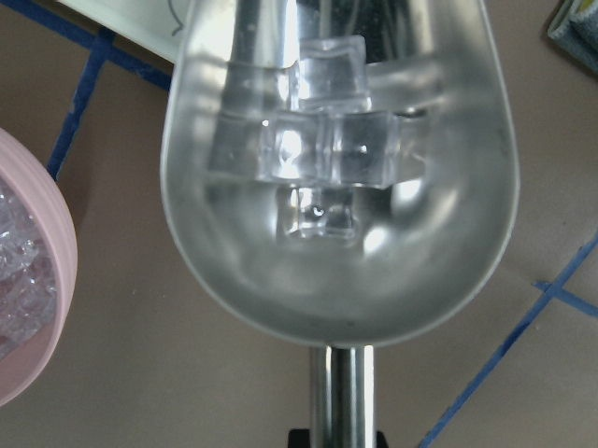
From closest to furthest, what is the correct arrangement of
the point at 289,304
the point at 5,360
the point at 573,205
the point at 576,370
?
the point at 289,304
the point at 5,360
the point at 573,205
the point at 576,370

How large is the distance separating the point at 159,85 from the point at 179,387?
24.8 centimetres

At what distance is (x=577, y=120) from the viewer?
316mm

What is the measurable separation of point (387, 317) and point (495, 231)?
0.04 metres

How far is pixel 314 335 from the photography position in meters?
0.12

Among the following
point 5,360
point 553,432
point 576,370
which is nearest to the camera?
point 5,360

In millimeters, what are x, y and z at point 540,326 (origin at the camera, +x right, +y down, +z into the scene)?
(212, 92, 380)

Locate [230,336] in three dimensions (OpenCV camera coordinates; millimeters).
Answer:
(-58, 94, 357)

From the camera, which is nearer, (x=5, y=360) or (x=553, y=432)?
(x=5, y=360)

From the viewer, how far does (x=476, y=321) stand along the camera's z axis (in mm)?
372

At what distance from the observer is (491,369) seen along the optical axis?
0.39 m

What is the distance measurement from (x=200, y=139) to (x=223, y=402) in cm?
30.7

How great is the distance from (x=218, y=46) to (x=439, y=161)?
0.08 m

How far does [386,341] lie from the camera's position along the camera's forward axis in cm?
12.0

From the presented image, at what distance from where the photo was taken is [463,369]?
390 millimetres

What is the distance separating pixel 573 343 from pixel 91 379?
424mm

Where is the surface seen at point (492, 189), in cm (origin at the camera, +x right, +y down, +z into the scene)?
(6.0, -1.0, 13.4)

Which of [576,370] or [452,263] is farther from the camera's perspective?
[576,370]

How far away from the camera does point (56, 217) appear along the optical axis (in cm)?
23.2

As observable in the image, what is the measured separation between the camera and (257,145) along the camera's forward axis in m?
0.14

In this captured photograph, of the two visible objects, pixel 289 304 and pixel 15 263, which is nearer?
pixel 289 304

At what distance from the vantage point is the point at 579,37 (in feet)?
0.93
